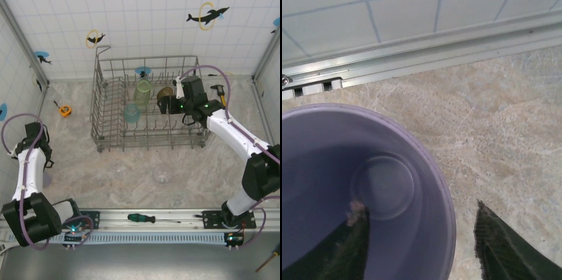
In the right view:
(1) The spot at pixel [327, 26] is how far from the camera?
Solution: Roughly 8.0 in
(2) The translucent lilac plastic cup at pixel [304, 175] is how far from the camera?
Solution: Roughly 4.9 in
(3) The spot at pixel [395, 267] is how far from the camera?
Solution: Roughly 4.8 in
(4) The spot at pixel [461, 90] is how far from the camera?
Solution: Roughly 8.4 in
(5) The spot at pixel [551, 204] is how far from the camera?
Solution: Roughly 8.0 in
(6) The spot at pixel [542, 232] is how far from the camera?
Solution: Roughly 7.9 in
